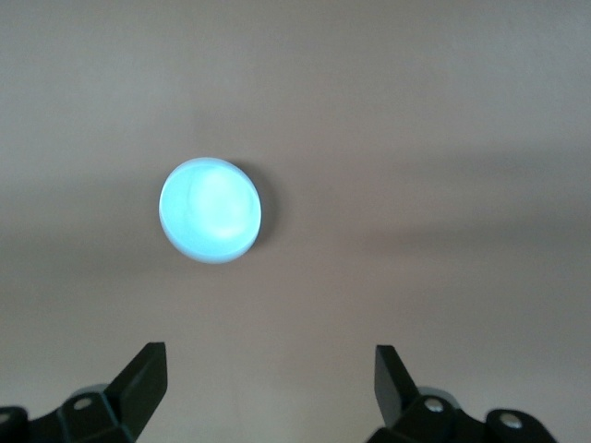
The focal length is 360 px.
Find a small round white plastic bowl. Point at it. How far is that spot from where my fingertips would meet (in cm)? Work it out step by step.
Where the fingertips would meet: at (274, 352), depth ≈ 16.4 cm
Small round white plastic bowl: at (210, 202), depth ≈ 45.0 cm
Forward = object depth - fingertip depth = 45.0 - 16.4 = 28.6 cm
Right of the fingertips ≈ -10.0 cm
Down from the fingertips ≈ -8.5 cm
Straight-line distance = sqrt(forward^2 + right^2 + down^2) = sqrt(28.6^2 + (-10.0)^2 + (-8.5)^2) = 31.5 cm
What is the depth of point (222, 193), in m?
0.446
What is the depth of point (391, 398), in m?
0.122
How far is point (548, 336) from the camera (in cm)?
48.1
